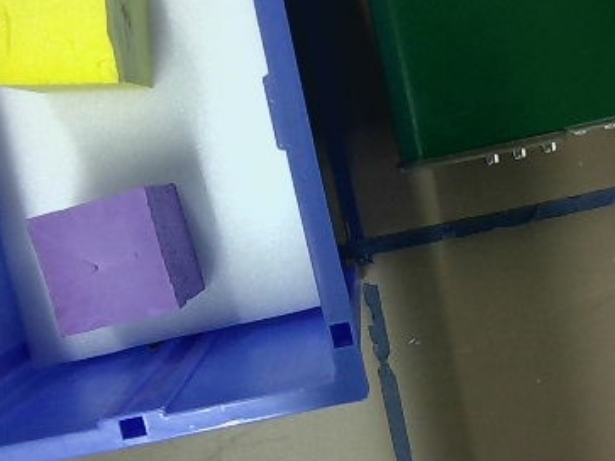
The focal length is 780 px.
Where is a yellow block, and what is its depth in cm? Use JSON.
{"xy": [66, 4], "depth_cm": 34.9}
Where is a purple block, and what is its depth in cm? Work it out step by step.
Location: (119, 265)
Opposite edges: (46, 280), (189, 240)
Size in pixels = √((189 − 46)² + (280 − 240)²) = 148 px
Actual size ≈ 7.4 cm
Distance from the camera = focal length × actual size / size in pixels = 780 × 7.4 / 148 = 39.0 cm
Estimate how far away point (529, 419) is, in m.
0.473
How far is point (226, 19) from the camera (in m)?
0.408
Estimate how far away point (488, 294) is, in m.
0.461
